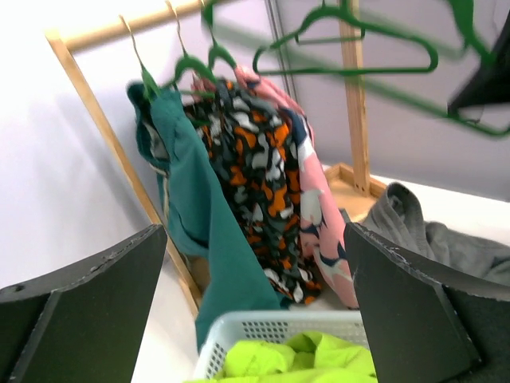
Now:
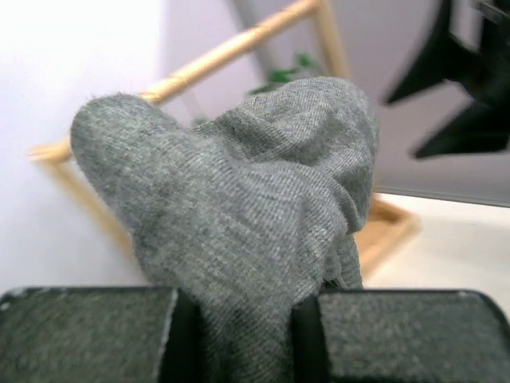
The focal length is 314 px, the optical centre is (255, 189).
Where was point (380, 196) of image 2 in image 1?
[373, 178]
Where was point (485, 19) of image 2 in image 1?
out of view
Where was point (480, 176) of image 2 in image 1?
[472, 170]
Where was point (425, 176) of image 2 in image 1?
[418, 165]
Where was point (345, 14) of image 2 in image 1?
out of view
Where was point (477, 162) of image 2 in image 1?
[471, 154]
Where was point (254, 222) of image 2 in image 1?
moved
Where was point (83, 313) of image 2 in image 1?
on the gripper
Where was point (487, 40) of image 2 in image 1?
out of view
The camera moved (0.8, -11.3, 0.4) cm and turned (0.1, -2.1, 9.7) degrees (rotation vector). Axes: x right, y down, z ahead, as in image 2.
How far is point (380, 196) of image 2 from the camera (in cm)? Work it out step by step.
Same point in image 1: (373, 178)
Lens distortion: small
Corrected for the turn = (373, 178) rotated by (-0.1, 2.1, -9.7) degrees = (383, 157)
Parallax in y = 157 - 196 = -39 px
Pixels from centre = 157 - 189 = -32 px
Depth = (focal length · move down - pixels from centre · move ahead) / parallax = (314 · (-11.3) - (-32) · 0.4) / (-39) = (-3548.2 - (-12.8)) / (-39) = -3535.4 / (-39) = 90.7 cm
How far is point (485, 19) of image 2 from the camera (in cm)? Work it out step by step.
Same point in image 1: out of view, so can't triangulate
Depth ≈ 25.1 cm
